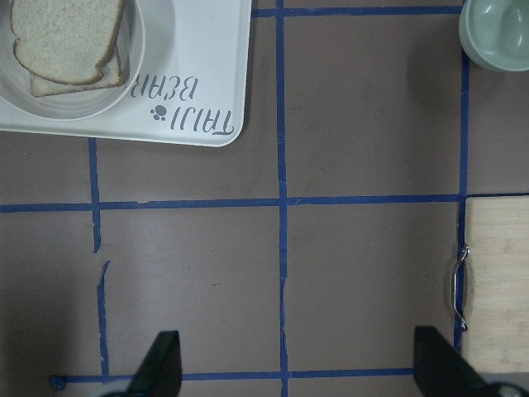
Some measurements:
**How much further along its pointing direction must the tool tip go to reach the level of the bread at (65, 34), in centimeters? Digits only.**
30.3

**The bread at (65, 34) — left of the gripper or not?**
Yes.

